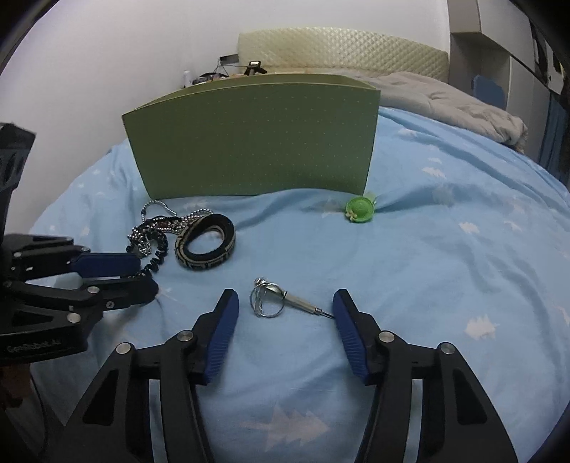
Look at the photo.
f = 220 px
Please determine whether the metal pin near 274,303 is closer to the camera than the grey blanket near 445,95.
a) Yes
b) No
a) Yes
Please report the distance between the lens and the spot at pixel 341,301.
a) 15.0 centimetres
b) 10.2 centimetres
b) 10.2 centimetres
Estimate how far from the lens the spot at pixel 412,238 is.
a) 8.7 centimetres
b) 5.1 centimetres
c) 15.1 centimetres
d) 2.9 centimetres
c) 15.1 centimetres
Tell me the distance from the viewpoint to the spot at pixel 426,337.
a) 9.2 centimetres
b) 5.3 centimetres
a) 9.2 centimetres
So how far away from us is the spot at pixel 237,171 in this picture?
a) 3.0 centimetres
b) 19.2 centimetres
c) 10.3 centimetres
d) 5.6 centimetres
b) 19.2 centimetres
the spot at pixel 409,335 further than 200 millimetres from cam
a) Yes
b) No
b) No
